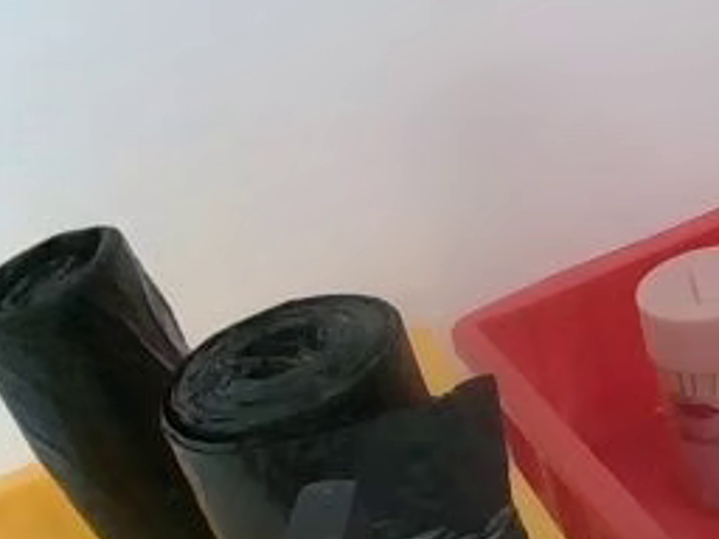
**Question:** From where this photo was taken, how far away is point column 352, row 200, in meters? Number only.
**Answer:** 0.446

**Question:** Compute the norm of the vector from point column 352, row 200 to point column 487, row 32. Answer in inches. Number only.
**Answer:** 3.3

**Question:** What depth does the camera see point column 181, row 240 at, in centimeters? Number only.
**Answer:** 44.6

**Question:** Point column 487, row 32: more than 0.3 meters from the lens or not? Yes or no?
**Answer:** Yes

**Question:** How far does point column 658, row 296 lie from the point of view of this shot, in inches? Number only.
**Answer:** 15.1

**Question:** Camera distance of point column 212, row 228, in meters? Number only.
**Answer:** 0.446

